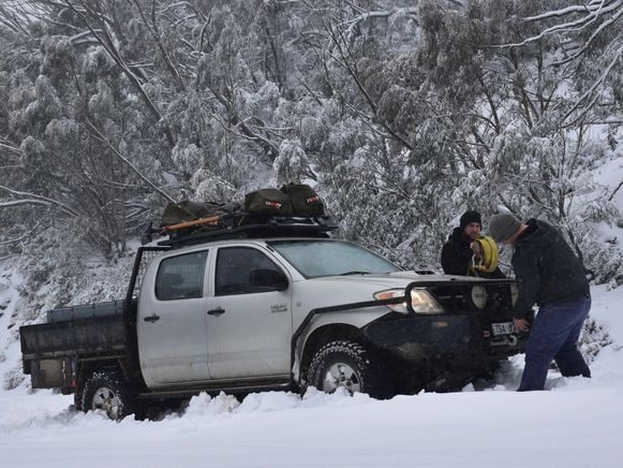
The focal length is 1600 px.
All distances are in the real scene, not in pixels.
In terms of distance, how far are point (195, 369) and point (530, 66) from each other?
478 inches

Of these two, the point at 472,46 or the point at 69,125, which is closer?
the point at 472,46

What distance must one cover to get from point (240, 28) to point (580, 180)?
1555 centimetres

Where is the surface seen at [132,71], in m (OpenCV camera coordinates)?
(-4.37, -3.96, 39.11)

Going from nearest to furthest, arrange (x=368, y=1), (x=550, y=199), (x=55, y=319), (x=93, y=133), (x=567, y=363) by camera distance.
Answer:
1. (x=567, y=363)
2. (x=55, y=319)
3. (x=550, y=199)
4. (x=368, y=1)
5. (x=93, y=133)

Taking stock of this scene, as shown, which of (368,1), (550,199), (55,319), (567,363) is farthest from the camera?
(368,1)

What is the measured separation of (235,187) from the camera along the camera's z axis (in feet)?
105

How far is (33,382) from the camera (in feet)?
53.9

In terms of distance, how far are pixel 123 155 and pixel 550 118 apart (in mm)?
18560

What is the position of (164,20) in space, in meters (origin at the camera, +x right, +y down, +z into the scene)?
(-3.27, -4.74, 35.74)

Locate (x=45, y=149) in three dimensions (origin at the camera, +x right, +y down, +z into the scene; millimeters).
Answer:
(-6227, -1971, 37540)

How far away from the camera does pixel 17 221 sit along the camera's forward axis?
44876 millimetres

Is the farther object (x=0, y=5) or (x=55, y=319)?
(x=0, y=5)

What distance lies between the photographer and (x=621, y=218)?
23.9 m

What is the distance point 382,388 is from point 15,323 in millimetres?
29422

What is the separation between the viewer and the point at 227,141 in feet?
104

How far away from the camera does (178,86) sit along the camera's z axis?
118ft

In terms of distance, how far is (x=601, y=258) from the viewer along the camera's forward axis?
906 inches

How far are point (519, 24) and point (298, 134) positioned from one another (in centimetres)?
740

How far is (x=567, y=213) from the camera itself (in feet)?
72.4

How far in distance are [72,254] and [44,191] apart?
3.10 metres

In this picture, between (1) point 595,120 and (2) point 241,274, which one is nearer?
(2) point 241,274

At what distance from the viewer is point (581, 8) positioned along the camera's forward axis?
19153 millimetres
